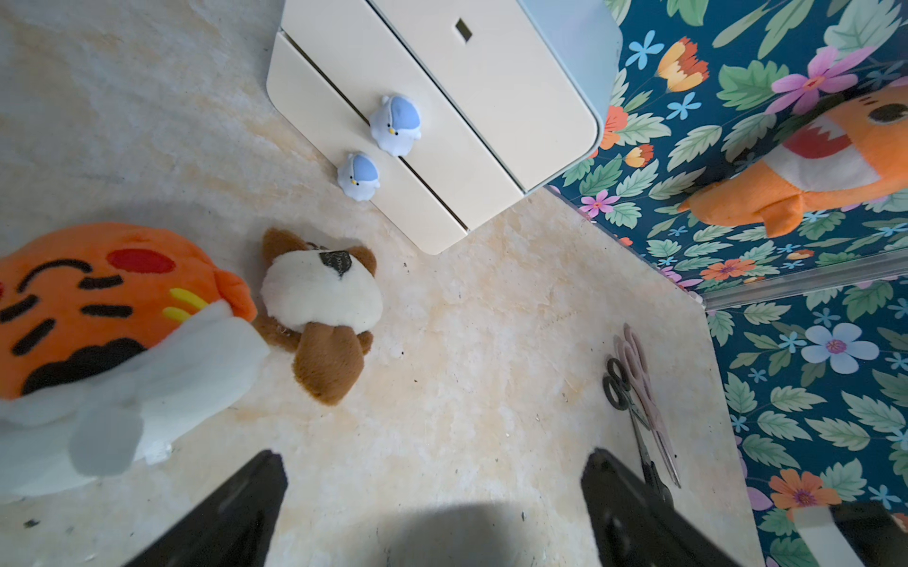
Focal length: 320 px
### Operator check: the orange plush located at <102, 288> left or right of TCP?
The answer is left.

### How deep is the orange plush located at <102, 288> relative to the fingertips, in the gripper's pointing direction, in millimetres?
Looks like 43mm.

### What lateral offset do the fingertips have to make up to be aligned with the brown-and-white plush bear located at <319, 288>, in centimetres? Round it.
Looks like 7cm left.

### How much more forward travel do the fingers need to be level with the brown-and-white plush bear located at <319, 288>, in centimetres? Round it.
10cm from the fingertips.

